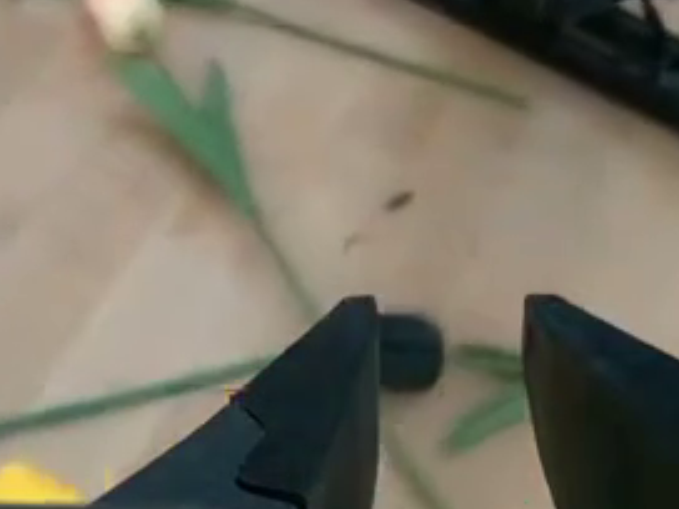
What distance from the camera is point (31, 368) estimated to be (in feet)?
1.066

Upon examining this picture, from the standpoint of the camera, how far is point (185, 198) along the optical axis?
0.387 metres

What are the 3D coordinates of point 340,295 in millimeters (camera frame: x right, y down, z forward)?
(1, 19, 381)

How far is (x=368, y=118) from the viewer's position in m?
0.445

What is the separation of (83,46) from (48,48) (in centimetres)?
1.7

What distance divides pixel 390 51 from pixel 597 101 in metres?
0.141

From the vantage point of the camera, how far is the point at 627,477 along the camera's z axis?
0.074 meters

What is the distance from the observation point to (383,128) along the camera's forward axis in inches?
17.54

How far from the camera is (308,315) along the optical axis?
371mm

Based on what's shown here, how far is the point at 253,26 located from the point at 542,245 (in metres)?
0.205

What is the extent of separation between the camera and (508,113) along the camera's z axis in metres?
0.479

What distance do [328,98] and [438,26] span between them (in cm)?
10.8

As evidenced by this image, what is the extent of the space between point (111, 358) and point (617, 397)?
0.288 m

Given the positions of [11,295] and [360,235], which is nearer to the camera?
[11,295]

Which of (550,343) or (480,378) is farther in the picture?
(480,378)

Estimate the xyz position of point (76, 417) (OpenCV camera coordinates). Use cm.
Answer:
(-10.1, 6.2, 31.9)

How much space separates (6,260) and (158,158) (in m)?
0.087

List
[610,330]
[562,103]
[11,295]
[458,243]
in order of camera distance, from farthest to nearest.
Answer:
[562,103]
[458,243]
[11,295]
[610,330]

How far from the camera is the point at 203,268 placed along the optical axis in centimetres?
36.9

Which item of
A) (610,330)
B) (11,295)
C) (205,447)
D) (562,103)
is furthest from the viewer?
(562,103)

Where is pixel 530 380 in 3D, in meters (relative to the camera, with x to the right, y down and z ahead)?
(0.024, 0.016, 0.103)

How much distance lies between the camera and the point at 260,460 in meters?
0.065

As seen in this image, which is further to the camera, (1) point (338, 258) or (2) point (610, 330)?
(1) point (338, 258)
